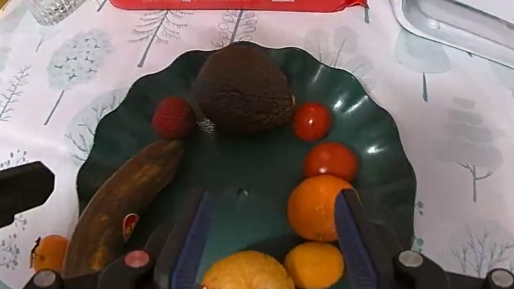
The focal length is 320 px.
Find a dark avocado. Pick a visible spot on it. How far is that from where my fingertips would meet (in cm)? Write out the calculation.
Where the fingertips would meet: pixel (274, 201), depth ≈ 12.9 cm
Dark avocado: pixel (243, 95), depth ≈ 21.3 cm
Ahead = object depth − fingertip depth = 21.3 − 12.9 = 8.4 cm
Right of the fingertips ≈ -2.0 cm
Down from the fingertips ≈ -4.7 cm
Distance = √(ahead² + right² + down²) = √(8.4² + (-2.0)² + (-4.7)²) = 9.8 cm
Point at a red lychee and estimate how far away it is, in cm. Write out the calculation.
Location: (173, 117)
Edges: (173, 97), (173, 140)
Apparent size = 140 − 97 = 43 px
Actual size ≈ 3.2 cm
Depth = focal length × actual size / apparent size = 320 × 3.2 / 43 = 23.8 cm
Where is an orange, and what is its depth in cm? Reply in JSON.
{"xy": [319, 206], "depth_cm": 18.2}
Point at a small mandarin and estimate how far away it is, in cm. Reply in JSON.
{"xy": [315, 265], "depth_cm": 17.5}
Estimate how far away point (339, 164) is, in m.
0.210
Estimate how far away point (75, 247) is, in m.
0.160
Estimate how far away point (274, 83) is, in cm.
21.9
